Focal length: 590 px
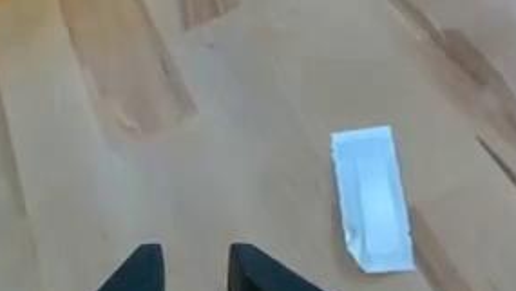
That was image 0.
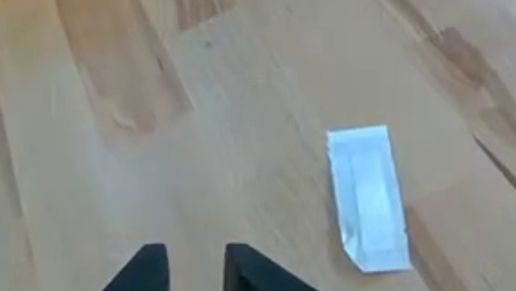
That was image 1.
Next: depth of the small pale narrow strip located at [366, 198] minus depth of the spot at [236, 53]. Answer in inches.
-2.0

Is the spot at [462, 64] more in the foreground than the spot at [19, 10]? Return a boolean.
true

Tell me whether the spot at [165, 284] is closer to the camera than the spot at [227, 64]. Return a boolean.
true

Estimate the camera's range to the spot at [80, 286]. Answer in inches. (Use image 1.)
8.7

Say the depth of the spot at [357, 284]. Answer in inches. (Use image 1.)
8.2

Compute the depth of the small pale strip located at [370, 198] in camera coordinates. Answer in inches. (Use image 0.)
8.8

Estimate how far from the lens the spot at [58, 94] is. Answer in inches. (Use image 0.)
11.1

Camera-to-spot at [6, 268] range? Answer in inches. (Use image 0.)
9.1

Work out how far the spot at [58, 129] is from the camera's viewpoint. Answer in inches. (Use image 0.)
10.6

